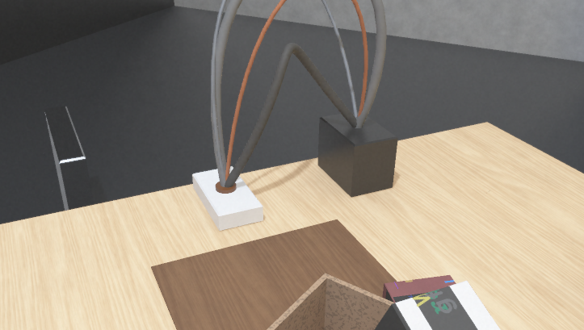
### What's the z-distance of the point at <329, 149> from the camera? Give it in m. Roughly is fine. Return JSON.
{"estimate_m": 0.84}

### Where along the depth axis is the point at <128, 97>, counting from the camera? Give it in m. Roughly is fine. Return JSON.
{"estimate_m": 2.78}

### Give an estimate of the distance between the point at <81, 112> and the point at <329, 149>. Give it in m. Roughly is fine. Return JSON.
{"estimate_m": 2.04}

